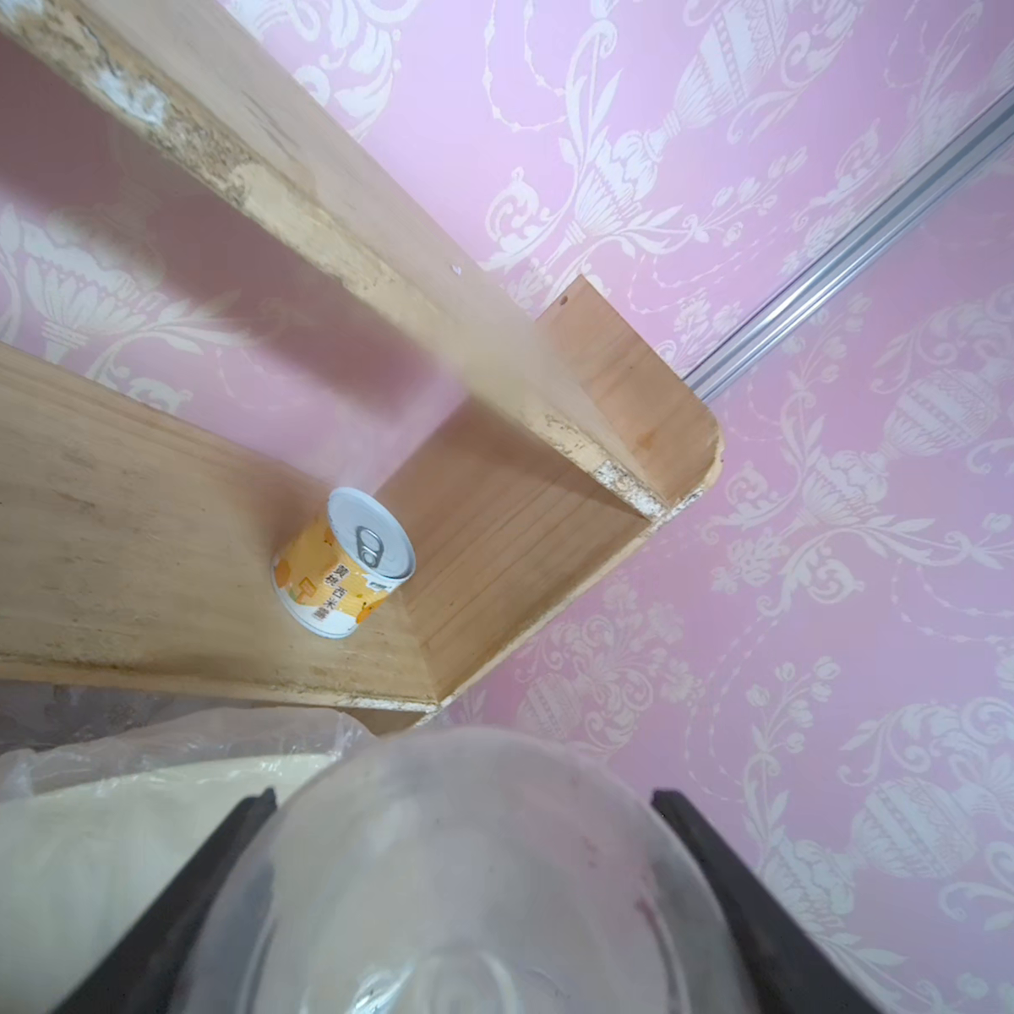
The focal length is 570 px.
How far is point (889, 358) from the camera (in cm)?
64.0
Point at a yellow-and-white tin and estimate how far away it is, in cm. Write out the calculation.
Location: (344, 564)
Opposite edges: (292, 613), (390, 515)
Span in the image = sqrt((390 - 292)^2 + (613 - 515)^2) = 139 px
True span ≈ 9.0 cm
Depth = focal length * true span / span in the image = 570 * 9.0 / 139 = 36.9 cm
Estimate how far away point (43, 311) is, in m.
0.350
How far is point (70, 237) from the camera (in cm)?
32.9
